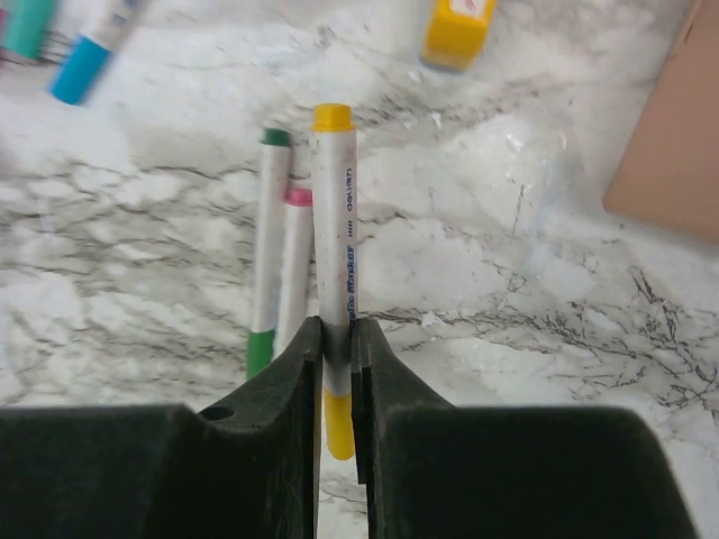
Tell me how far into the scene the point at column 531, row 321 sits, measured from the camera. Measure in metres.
Somewhere near 0.208 m.
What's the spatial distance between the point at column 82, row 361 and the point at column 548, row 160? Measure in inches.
My estimate is 9.9 in.
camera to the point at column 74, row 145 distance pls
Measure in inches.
Roughly 8.0 in.
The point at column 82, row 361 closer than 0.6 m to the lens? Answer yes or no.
Yes
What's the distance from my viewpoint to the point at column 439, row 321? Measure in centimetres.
The point at column 439, row 321 sits about 21.2 cm away.
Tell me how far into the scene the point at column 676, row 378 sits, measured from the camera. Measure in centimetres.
Depth: 21.0 cm.
